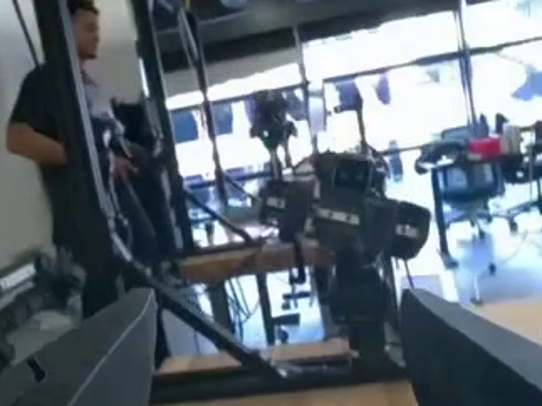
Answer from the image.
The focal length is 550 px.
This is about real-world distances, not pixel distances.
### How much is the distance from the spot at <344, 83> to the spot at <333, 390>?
4.28 metres.

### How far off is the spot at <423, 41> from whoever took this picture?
4.70 metres.

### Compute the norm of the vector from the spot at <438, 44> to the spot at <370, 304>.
4.37 metres.

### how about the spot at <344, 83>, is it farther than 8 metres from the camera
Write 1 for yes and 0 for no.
0

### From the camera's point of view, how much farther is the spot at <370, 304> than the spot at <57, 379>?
0.69 metres.

